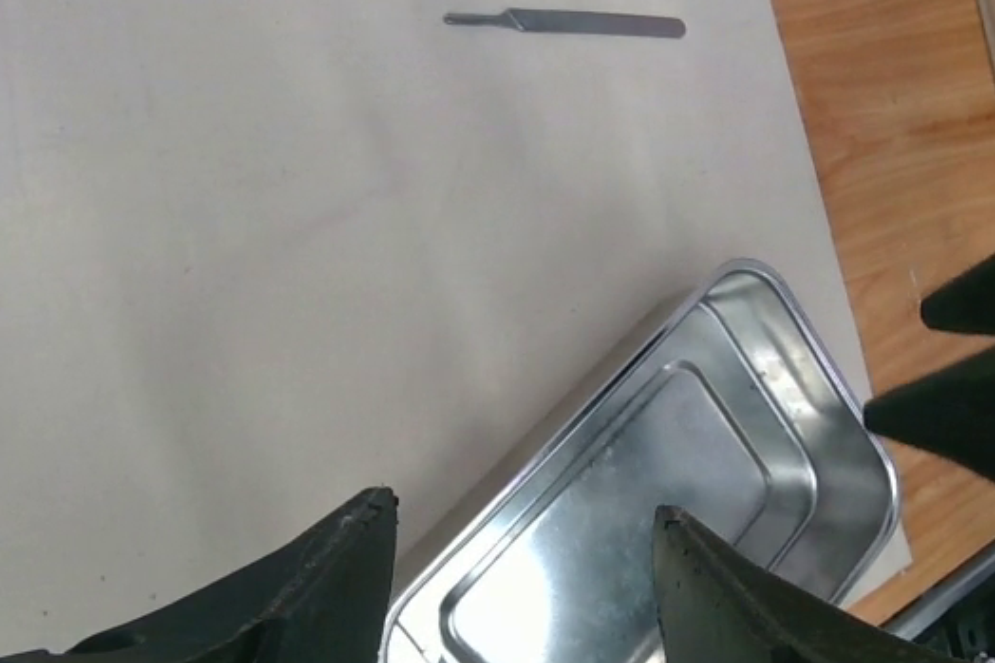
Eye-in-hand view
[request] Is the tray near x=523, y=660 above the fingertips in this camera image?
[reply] no
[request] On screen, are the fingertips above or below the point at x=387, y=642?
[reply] above
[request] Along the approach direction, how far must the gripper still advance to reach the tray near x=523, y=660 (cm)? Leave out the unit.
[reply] 4
